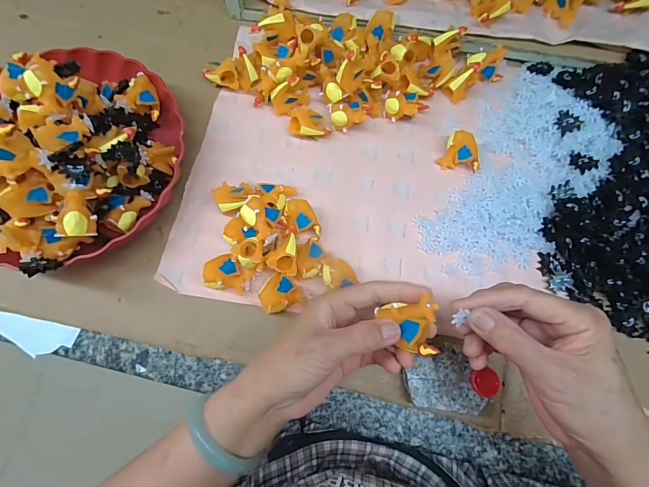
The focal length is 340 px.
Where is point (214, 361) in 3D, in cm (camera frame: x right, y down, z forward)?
(-11.0, 11.7, 33.7)

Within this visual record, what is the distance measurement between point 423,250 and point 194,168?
0.889 ft

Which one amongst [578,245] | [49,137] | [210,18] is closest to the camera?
[49,137]

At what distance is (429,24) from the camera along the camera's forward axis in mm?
427

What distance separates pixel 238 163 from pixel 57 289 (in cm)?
22.7

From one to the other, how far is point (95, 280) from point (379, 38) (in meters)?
0.429

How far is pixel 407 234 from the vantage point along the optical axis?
36.9 cm

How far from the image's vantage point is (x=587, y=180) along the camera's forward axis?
0.374 meters

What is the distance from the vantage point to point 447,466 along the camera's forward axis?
14.06 inches

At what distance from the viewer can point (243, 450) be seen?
245 mm

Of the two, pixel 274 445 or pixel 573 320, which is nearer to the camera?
pixel 573 320

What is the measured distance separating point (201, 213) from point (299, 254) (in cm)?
12.6

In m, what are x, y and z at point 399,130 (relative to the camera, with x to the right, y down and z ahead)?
(0.090, -0.137, 0.408)

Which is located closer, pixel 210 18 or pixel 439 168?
pixel 439 168

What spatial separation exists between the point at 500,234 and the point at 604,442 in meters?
0.212

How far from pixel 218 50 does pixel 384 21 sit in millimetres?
214

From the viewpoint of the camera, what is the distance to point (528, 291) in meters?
0.220

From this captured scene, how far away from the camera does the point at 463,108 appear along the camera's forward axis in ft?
1.373

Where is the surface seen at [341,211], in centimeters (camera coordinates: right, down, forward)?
(1.9, -3.5, 37.6)

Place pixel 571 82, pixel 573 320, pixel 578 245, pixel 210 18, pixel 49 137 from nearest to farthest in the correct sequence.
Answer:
pixel 573 320 < pixel 49 137 < pixel 578 245 < pixel 571 82 < pixel 210 18

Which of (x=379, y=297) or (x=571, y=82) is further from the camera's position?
(x=571, y=82)

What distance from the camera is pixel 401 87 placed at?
40.2cm

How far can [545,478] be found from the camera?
315 millimetres
